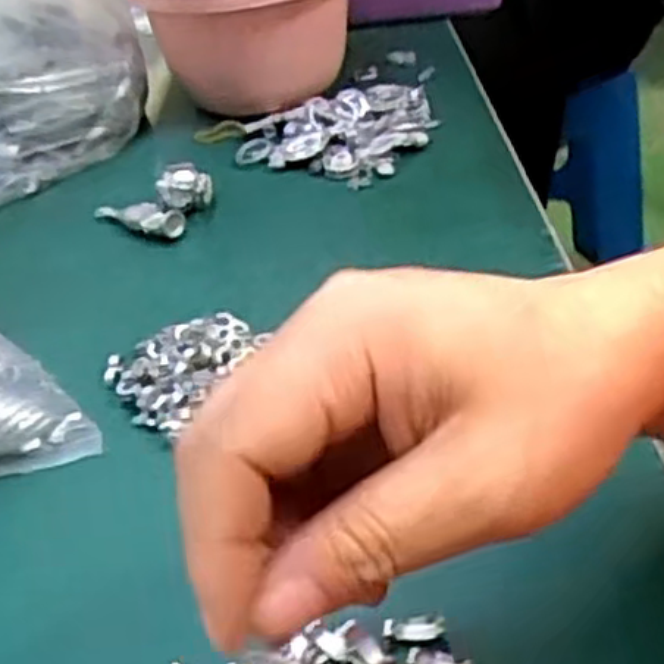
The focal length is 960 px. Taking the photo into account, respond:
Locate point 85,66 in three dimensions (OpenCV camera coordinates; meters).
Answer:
(-0.146, -0.158, 0.569)

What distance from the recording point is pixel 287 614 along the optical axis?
207mm

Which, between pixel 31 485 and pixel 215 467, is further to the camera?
pixel 31 485

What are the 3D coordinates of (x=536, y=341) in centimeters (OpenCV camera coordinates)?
(4.4, 0.2, 20.3)

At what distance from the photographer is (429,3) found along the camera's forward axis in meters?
0.721

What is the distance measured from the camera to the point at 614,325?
0.212 m

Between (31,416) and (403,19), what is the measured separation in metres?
0.481

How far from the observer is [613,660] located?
0.271m

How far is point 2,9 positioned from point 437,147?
286mm

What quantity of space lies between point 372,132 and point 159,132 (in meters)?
0.152

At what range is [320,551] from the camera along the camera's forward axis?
20.6 cm

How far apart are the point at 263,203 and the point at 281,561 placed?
34.1 centimetres

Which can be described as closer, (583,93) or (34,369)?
(34,369)

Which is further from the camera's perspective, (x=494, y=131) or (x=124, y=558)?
(x=494, y=131)

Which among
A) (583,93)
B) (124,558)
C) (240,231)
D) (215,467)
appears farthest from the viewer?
(583,93)

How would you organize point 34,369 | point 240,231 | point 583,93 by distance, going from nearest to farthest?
point 34,369
point 240,231
point 583,93

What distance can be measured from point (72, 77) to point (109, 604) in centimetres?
35.6

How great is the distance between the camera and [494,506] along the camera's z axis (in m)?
0.198

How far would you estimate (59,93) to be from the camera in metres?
0.565

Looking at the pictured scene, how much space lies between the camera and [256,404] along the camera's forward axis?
0.649 ft

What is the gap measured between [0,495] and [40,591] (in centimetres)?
4.7

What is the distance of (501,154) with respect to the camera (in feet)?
1.727

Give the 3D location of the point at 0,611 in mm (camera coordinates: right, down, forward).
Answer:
(-107, 90, 321)
